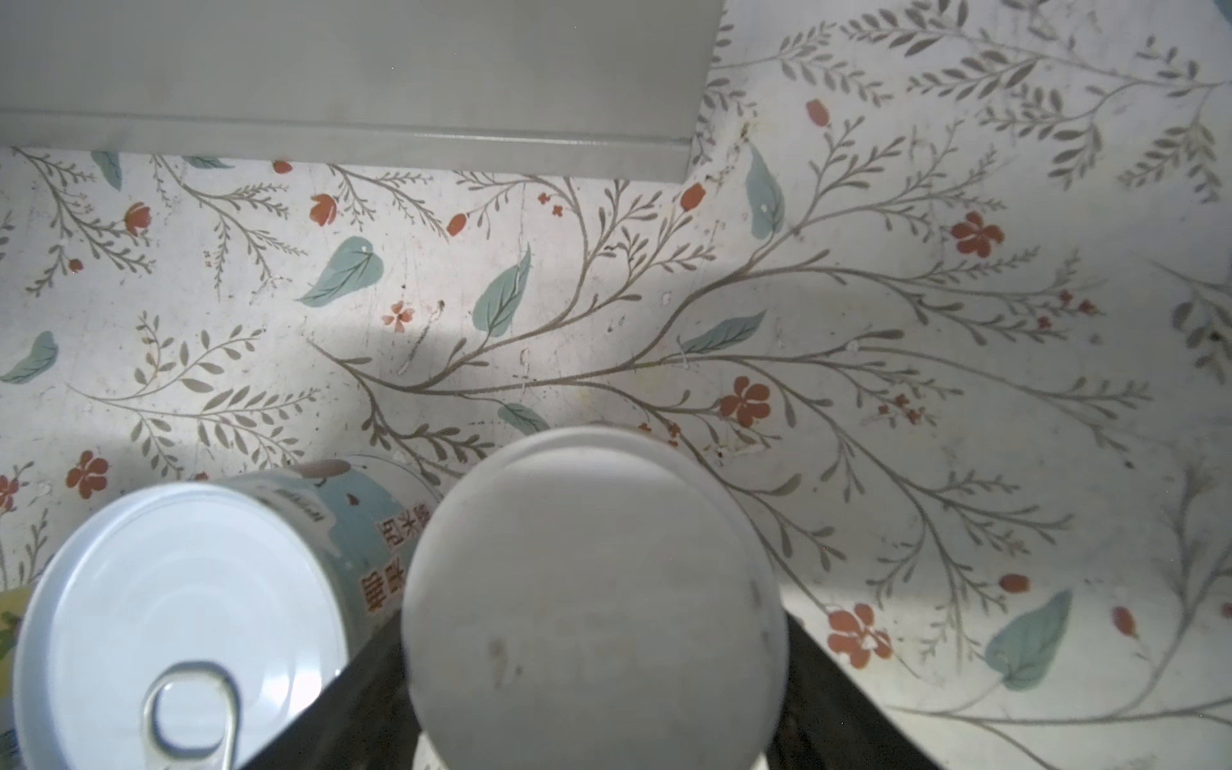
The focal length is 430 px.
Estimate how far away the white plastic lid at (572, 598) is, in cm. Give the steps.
Actual span ≈ 6.3 cm
Edges: (404, 598), (779, 598)
Span in the image = 779 - 404 = 375 px
Depth = focal length × actual span / span in the image = 430 × 6.3 / 375 = 7.2 cm
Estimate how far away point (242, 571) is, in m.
0.09
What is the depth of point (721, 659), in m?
0.07
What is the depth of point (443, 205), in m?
0.16
